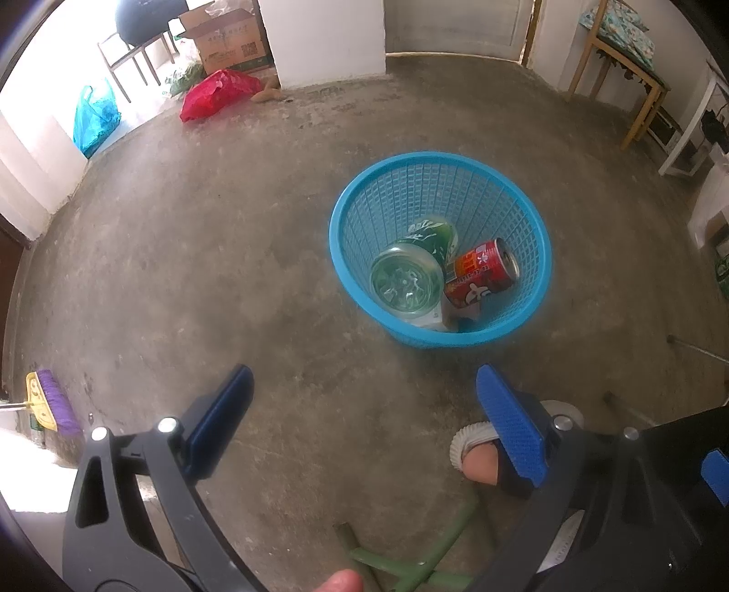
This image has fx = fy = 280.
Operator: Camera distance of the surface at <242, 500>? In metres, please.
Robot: 0.348 m.
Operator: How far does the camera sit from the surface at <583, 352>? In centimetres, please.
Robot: 41.8 cm.
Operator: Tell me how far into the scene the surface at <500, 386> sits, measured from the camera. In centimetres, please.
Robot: 9.3 cm.
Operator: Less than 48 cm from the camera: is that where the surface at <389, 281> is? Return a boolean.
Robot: True
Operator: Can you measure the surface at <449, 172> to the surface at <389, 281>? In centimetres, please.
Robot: 19.8 cm.
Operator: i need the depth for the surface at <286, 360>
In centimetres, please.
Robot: 44.7 cm.
